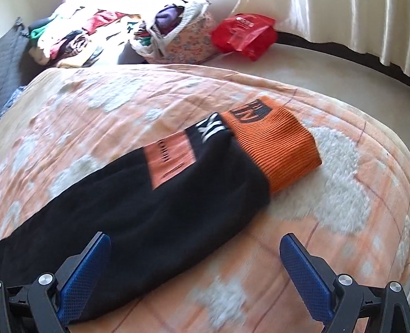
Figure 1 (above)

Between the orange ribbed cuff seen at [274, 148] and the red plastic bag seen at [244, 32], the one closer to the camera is the orange ribbed cuff.
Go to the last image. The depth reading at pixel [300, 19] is 0.868 m.
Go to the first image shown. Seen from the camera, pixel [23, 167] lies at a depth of 0.284 m.
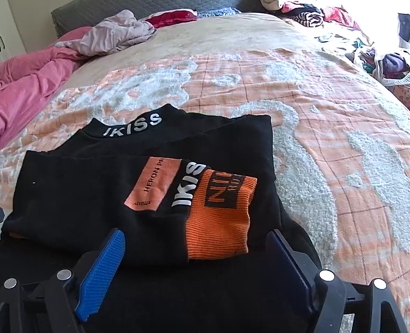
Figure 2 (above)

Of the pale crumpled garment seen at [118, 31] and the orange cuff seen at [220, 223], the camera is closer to the orange cuff.
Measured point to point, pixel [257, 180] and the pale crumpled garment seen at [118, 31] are 1.125 m apart.
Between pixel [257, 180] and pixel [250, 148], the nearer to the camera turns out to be pixel [257, 180].
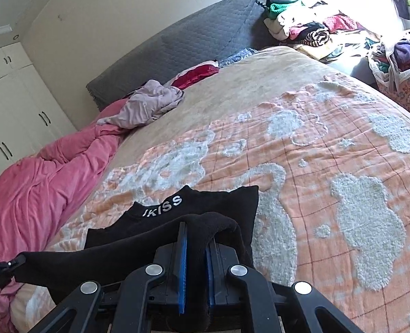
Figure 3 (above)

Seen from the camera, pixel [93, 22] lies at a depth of 1.818 m.
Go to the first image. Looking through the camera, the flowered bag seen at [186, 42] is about 1.095 m away.
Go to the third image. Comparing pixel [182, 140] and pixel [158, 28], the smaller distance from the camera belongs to pixel [182, 140].
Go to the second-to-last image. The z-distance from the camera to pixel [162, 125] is 0.290 m.
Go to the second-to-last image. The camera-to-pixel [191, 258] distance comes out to 0.149 m.
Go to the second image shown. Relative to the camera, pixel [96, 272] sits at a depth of 0.075 m.
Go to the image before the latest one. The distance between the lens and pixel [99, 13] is 1.431 m.
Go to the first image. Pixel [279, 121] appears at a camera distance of 0.147 m.
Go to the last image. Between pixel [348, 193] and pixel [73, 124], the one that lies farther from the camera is pixel [73, 124].
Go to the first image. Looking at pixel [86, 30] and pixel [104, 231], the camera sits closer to pixel [104, 231].
